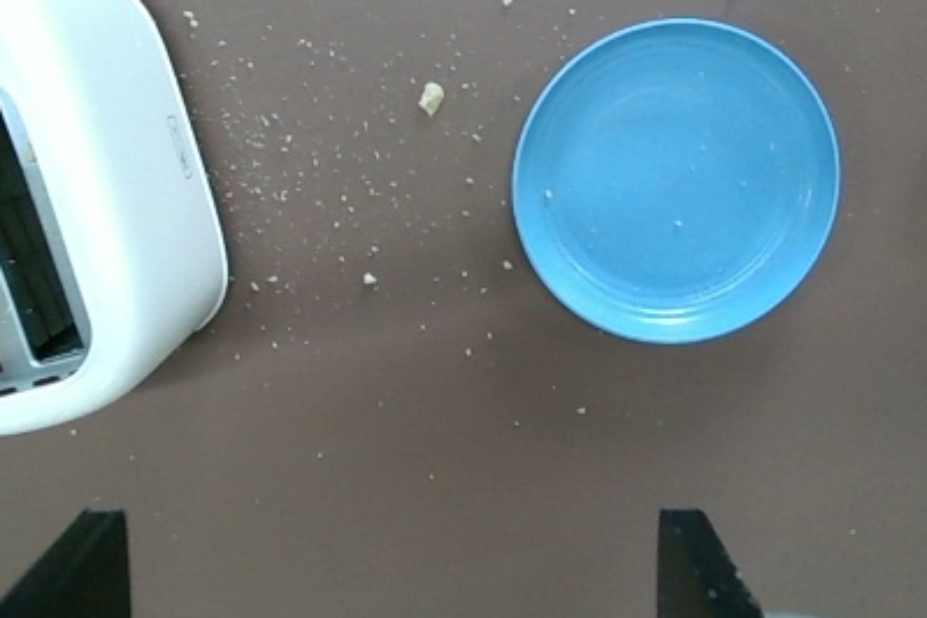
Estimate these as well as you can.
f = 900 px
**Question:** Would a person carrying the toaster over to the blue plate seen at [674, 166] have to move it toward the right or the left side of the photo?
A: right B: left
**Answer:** A

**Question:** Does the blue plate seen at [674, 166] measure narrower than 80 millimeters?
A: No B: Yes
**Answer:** A

